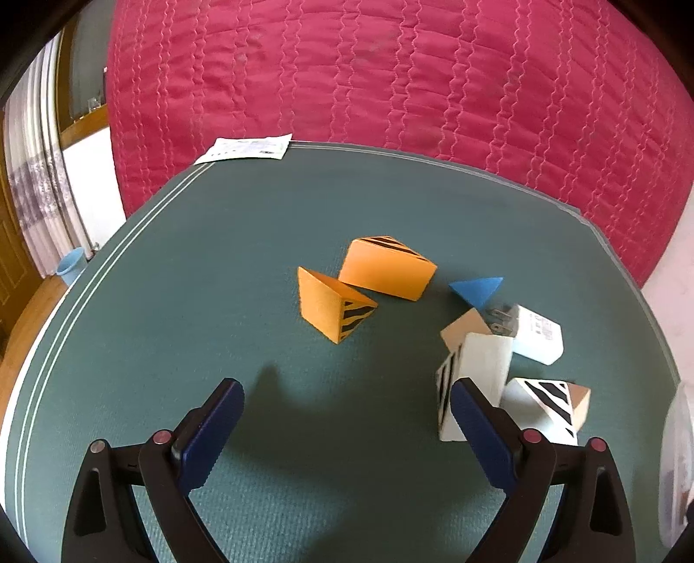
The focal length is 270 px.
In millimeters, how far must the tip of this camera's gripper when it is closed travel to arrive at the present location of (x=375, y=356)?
27

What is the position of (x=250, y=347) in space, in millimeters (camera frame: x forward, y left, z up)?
(147, 57, -26)

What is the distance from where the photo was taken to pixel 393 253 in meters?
0.158

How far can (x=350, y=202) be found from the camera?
0.268 meters

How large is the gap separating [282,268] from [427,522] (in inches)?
7.34

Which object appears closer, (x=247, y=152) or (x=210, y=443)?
(x=210, y=443)

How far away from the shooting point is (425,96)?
0.351 m

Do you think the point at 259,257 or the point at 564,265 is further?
the point at 564,265

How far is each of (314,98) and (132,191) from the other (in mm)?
559

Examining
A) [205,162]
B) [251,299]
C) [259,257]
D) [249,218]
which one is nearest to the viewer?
[251,299]

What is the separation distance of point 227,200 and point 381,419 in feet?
0.865

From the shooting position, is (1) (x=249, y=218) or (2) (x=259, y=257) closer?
(2) (x=259, y=257)

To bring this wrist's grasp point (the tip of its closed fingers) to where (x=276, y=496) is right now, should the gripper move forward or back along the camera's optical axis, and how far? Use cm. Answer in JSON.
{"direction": "back", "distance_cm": 3.5}

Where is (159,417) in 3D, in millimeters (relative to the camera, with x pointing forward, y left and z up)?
(109, 103, -62)

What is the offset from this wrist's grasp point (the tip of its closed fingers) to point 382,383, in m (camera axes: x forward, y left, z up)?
(0.010, -0.019, -0.009)

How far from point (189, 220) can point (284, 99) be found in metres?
0.329

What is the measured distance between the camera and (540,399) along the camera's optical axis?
106 mm

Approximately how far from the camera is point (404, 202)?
280mm

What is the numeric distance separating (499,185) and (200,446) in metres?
0.511

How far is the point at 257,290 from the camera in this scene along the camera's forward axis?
17.6cm

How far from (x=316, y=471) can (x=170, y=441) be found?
70 mm

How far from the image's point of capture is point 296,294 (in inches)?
6.97

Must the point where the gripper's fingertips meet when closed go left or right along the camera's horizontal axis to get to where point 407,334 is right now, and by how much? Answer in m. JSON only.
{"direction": "right", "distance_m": 0.037}

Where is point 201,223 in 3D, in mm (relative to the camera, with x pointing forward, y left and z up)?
(227, 145, 79)

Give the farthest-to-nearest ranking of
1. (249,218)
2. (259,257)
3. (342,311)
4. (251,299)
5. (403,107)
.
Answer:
1. (403,107)
2. (249,218)
3. (259,257)
4. (251,299)
5. (342,311)

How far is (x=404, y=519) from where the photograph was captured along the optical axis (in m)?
0.093

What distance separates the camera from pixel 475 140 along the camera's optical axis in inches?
15.35
